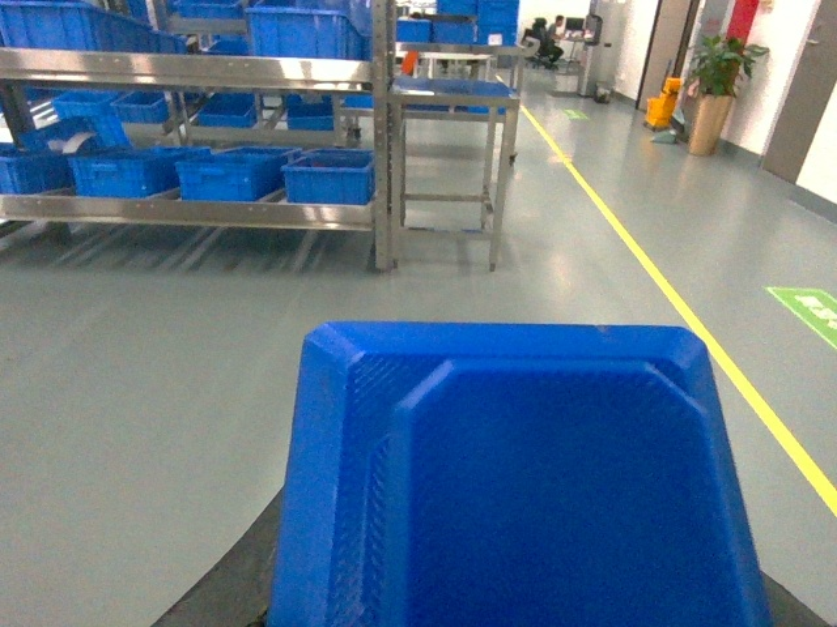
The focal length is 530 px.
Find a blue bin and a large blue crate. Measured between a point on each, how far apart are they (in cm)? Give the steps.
Blue bin: at (28, 173), depth ≈ 216.9 cm
Large blue crate: at (338, 186), depth ≈ 217.9 cm
Offset across the image ≈ 128.0 cm
Depth offset = 217.9 − 216.9 = 1.0 cm
Total distance = √(offset across the image² + depth offset²) = √(128.0² + 1.0²) = 128.0 cm
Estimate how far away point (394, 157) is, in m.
2.262
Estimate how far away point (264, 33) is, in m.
1.863
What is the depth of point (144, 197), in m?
2.201
